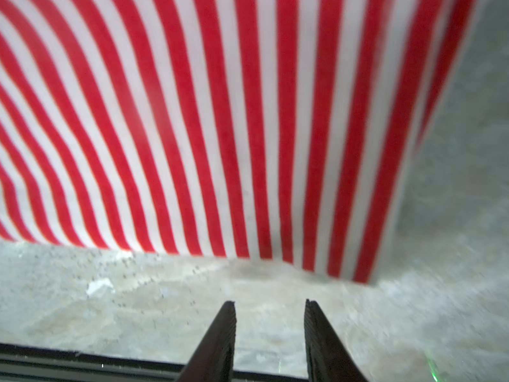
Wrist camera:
the striped cloth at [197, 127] left/right of gripper: Left
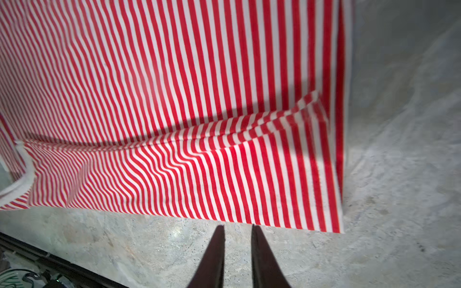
the striped cloth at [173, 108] left/right of gripper: Left
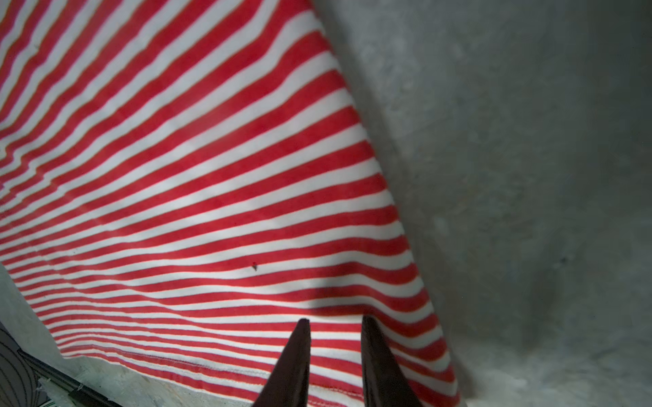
the striped cloth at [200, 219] left/right of gripper: Left
